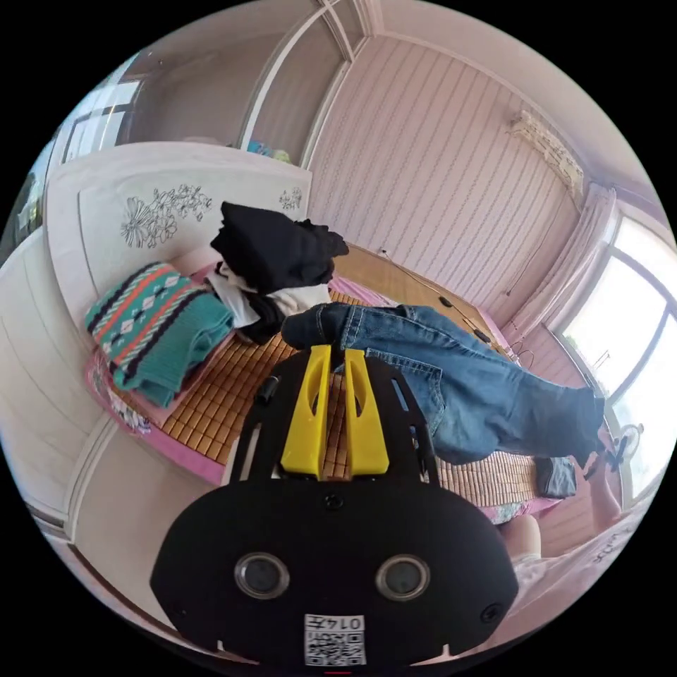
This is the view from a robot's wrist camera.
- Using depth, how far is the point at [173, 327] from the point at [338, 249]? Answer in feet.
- 4.5ft.
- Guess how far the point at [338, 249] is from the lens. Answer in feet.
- 4.8ft.
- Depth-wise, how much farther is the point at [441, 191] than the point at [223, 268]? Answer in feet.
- 3.3ft.
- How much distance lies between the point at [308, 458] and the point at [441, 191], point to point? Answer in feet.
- 7.4ft.
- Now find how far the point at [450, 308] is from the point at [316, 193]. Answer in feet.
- 5.5ft.
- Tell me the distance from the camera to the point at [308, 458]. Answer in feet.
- 0.2ft.
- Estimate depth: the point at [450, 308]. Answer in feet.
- 5.1ft.
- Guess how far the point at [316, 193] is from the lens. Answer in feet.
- 5.3ft.
